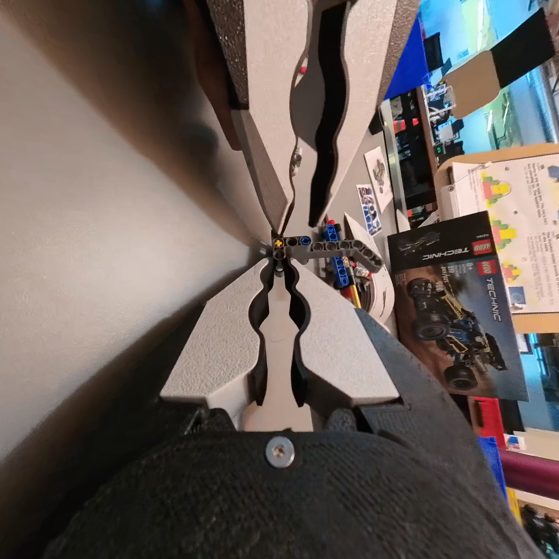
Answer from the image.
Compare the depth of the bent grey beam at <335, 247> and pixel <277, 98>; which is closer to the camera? pixel <277, 98>
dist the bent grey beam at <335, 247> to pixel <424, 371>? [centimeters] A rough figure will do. 9
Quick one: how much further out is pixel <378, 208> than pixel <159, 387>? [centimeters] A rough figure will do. 36
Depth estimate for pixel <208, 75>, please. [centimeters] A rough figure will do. 11
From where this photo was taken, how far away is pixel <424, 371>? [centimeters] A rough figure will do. 7
